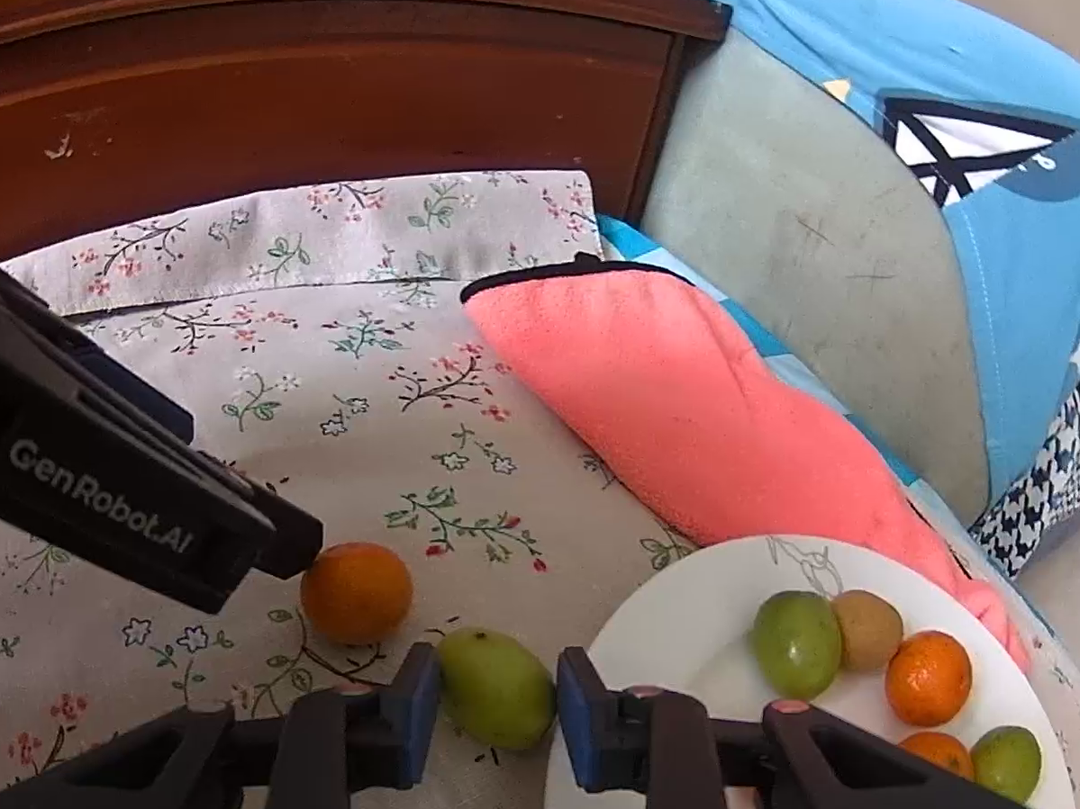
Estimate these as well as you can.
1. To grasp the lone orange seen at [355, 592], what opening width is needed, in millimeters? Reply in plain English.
Width-wise, the lone orange seen at [355, 592] comes in at 32 millimeters.
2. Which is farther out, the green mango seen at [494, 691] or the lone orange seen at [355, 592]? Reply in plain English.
Comparing how far the green mango seen at [494, 691] and the lone orange seen at [355, 592] are from the camera, the farther is the lone orange.
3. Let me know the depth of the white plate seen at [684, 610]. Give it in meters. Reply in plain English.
The camera is separated from the white plate seen at [684, 610] by 0.201 meters.
